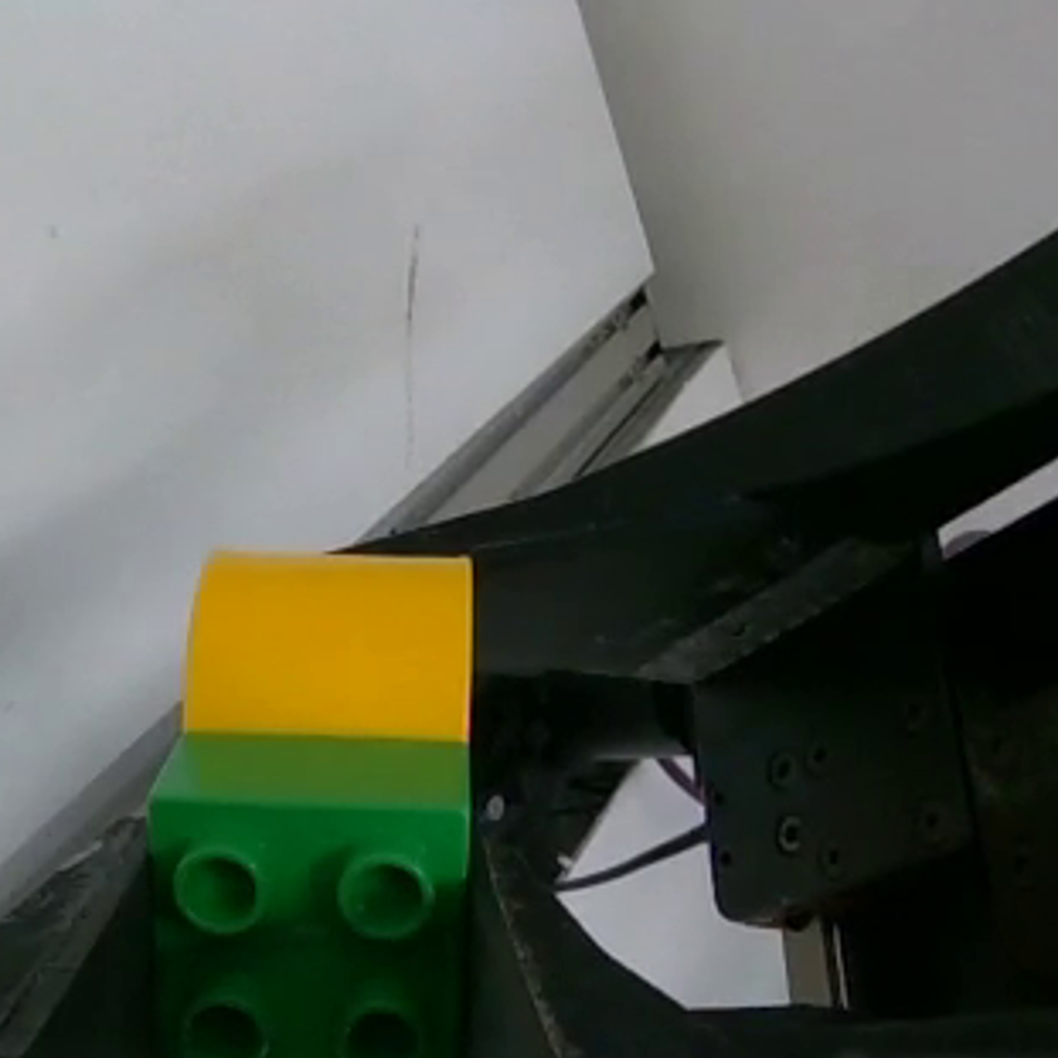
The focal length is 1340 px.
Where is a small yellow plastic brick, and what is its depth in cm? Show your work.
Location: (338, 648)
Opposite edges: (193, 641), (472, 650)
Size in pixels = √((472 − 193)² + (650 − 641)²) = 279 px
Real size ≈ 3.1 cm
Distance from the camera = focal length × real size ÷ size in pixels = 1340 × 3.1 ÷ 279 = 14.9 cm
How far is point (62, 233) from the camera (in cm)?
38.2
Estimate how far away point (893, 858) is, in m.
0.18
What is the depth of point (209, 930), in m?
0.13
